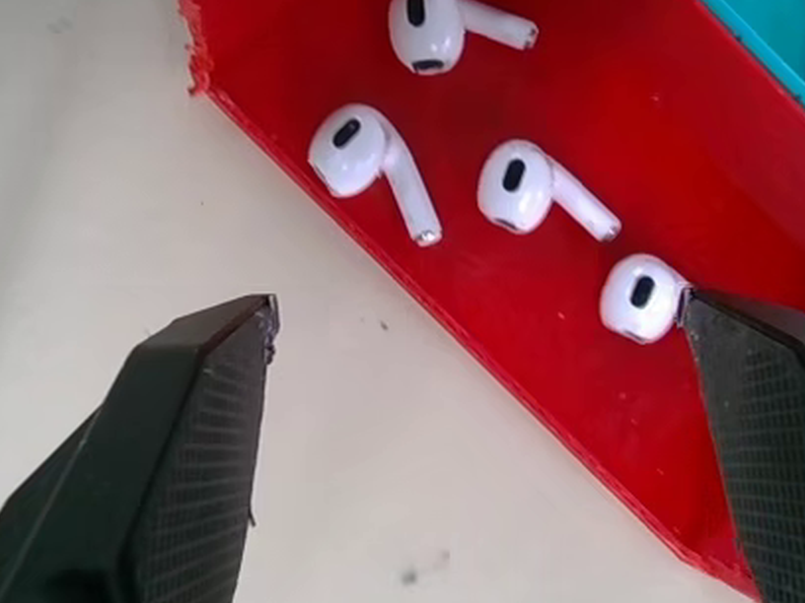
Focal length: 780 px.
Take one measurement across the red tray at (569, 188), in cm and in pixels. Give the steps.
Real size ~ 9.1 cm
Edge pixels: (441, 321), (723, 30)
Apparent size = sqrt((723 - 441)**2 + (321 - 30)**2) = 405 px
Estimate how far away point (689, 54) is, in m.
0.183
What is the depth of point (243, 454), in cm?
8.8
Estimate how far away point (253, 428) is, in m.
0.094
